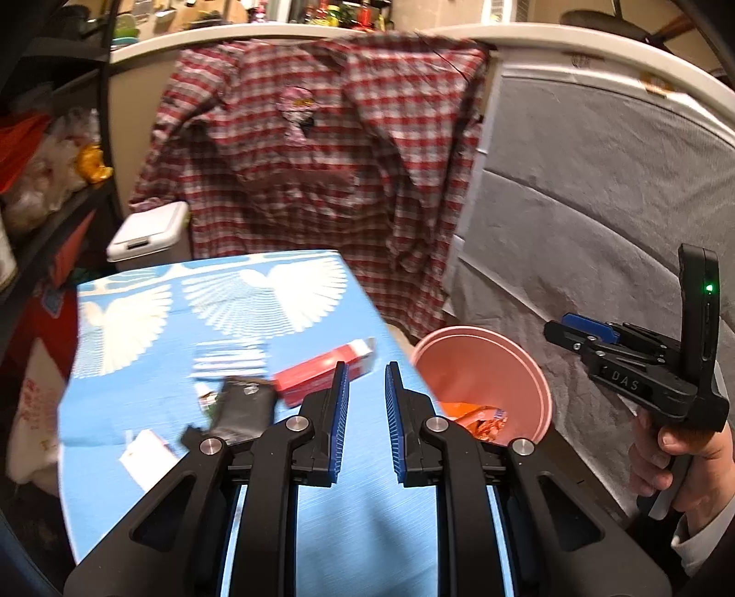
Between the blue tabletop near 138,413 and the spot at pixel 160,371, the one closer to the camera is the blue tabletop near 138,413.
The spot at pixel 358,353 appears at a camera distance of 12 inches.
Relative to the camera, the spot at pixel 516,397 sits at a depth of 18 inches.
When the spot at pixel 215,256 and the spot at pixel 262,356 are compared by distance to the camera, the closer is the spot at pixel 262,356.
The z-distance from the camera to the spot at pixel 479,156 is 18 inches.
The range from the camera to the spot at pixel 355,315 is 16 inches.
